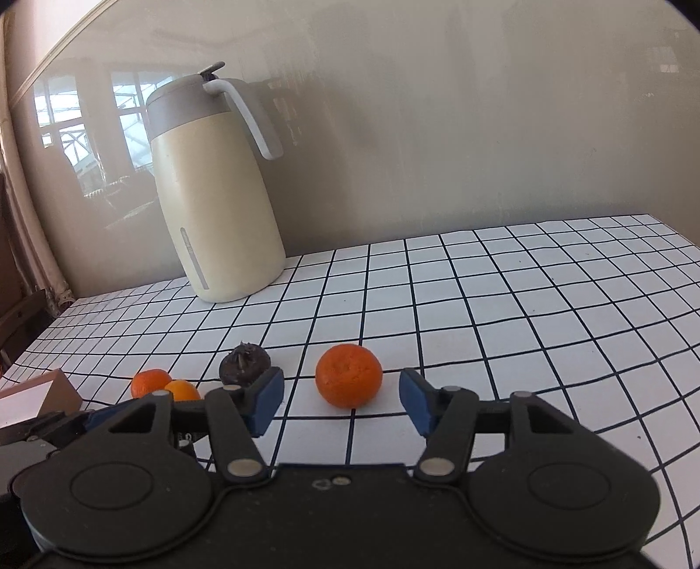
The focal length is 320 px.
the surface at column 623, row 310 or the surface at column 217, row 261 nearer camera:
The surface at column 623, row 310
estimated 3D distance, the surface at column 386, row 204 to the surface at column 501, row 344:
27.4 cm
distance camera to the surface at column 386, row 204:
43.8 cm
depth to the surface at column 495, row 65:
31.5 cm
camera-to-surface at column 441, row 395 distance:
9.2 cm
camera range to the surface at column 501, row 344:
22.7 cm
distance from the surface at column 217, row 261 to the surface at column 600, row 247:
46.0 cm
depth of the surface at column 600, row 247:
30.2 cm
